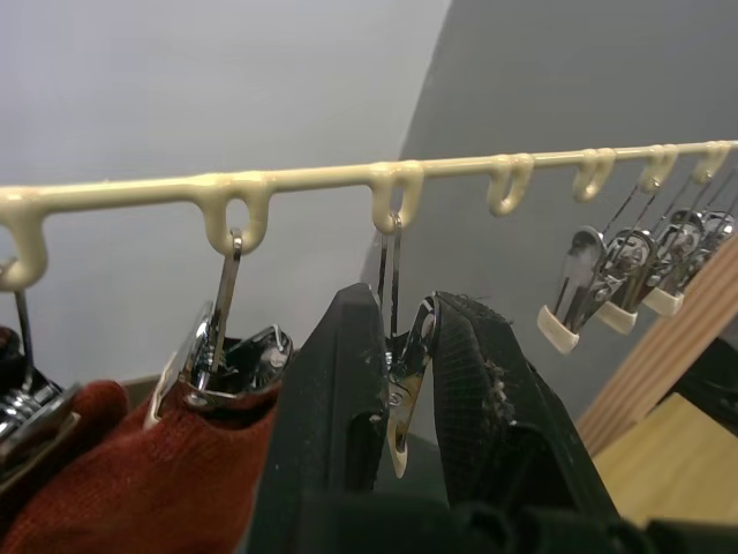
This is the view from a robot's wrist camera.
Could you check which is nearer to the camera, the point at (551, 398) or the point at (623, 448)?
point at (551, 398)
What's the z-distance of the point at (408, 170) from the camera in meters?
0.107
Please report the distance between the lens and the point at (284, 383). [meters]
0.072
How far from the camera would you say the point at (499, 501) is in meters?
0.067
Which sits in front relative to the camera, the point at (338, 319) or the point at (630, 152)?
point at (338, 319)
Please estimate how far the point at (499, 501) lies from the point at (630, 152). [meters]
0.140
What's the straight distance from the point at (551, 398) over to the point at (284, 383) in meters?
0.042
